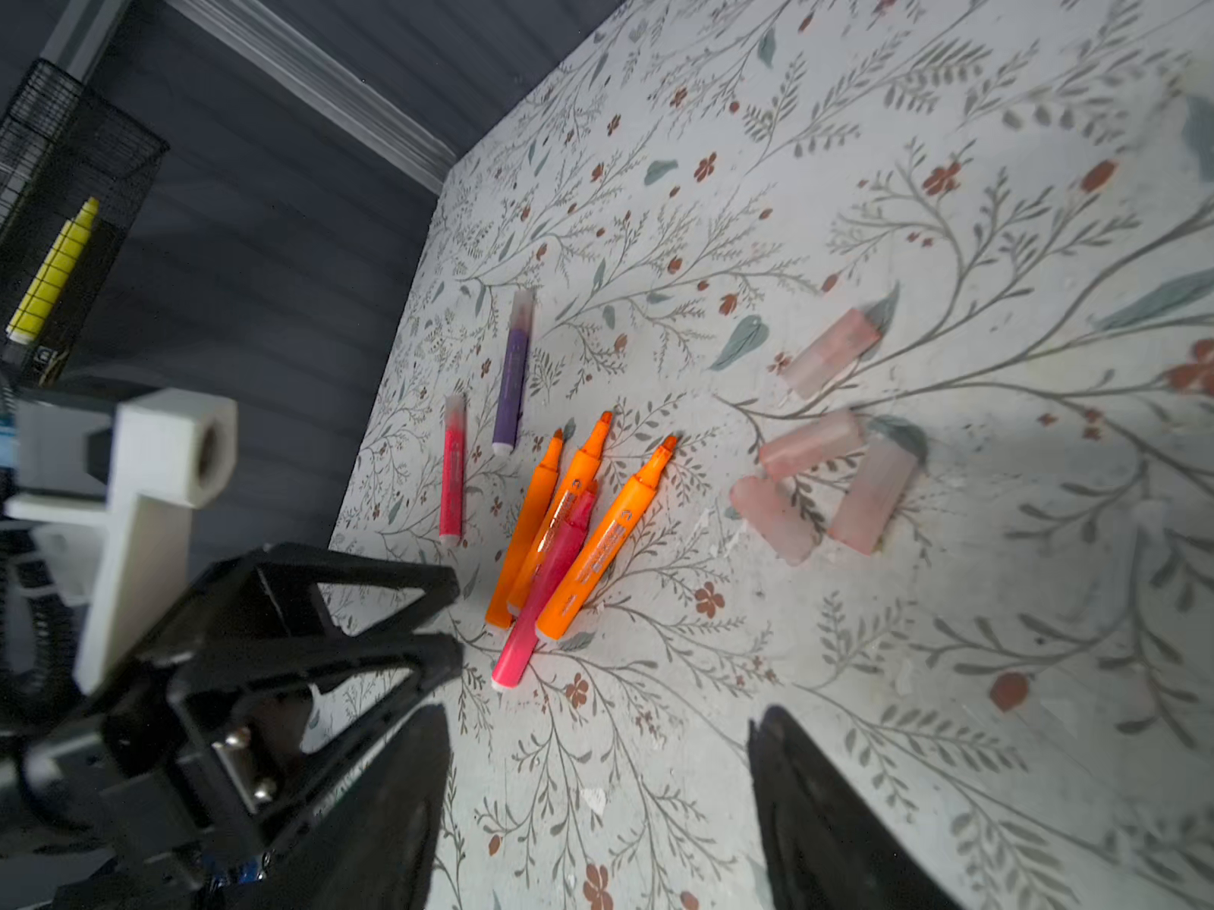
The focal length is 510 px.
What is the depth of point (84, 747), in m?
0.140
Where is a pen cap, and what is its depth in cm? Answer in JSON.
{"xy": [847, 339], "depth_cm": 19.4}
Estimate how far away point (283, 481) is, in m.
0.630
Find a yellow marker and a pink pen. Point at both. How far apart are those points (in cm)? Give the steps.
Yellow marker: pixel (58, 267), depth ≈ 40.6 cm
Pink pen: pixel (569, 538), depth ≈ 27.8 cm
Difference across the image ≈ 45.4 cm
Depth difference = 40.6 - 27.8 = 12.8 cm
Total distance = sqrt(difference across the image^2 + depth difference^2) = sqrt(45.4^2 + 12.8^2) = 47.2 cm
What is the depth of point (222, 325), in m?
0.597
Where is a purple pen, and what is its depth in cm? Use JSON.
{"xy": [514, 371], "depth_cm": 38.6}
